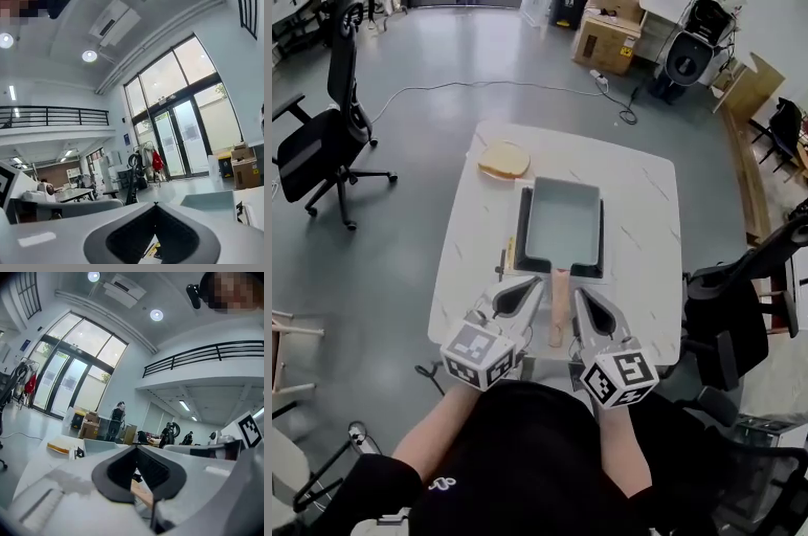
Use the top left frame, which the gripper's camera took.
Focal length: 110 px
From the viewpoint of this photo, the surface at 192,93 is 2.97 meters away.
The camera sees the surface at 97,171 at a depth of 6.21 meters.
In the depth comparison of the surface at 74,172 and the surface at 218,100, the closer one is the surface at 218,100.
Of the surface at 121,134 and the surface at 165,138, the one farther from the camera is the surface at 121,134.
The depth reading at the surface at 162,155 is 3.71 meters.
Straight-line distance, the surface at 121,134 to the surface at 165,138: 1.96 meters.
